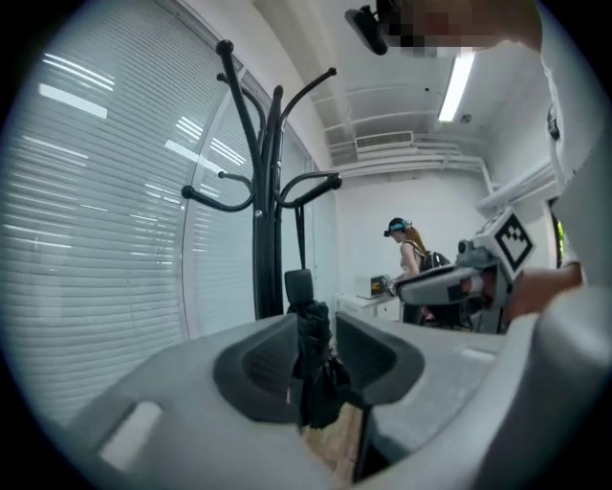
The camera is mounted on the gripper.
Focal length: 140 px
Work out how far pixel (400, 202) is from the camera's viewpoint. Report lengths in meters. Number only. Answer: 2.507
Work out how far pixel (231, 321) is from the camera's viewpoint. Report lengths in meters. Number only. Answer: 0.532
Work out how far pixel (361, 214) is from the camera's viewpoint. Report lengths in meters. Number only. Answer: 2.705
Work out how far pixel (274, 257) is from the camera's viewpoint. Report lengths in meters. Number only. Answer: 0.234
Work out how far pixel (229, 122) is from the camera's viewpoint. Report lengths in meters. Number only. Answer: 0.529
